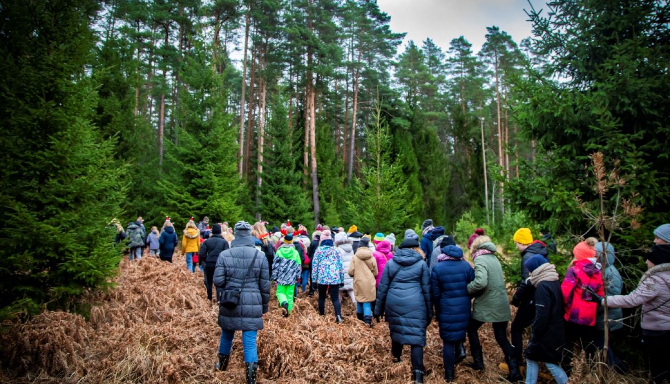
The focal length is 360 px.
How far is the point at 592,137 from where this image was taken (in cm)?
626

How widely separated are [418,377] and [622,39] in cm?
668

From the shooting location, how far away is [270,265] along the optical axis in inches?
417

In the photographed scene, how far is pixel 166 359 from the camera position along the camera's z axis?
5.27 metres

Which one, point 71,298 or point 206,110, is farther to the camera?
point 206,110

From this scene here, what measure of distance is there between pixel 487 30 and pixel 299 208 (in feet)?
80.9

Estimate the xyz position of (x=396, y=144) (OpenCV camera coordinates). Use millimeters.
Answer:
(4782, -3712, 28000)

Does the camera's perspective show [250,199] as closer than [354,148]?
Yes

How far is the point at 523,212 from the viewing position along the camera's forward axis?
7.30 meters

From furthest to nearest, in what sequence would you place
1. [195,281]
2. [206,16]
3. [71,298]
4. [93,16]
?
[206,16], [93,16], [195,281], [71,298]

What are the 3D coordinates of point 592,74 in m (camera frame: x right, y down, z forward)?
(4.65, -2.13, 6.55)

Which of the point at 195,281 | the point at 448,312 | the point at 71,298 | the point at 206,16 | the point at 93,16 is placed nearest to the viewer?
the point at 448,312

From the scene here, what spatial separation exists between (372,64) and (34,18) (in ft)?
91.6

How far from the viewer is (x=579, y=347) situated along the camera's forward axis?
208 inches

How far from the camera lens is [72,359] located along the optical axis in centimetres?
531

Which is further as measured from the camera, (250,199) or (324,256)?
(250,199)

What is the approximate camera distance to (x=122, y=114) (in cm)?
1795

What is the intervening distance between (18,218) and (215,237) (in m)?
3.83

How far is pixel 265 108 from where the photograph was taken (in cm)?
3378

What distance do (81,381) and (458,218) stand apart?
100ft

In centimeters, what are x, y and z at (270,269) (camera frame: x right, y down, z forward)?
(-195, 233, 1085)

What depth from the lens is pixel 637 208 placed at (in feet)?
13.6

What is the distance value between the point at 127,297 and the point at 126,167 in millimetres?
2941
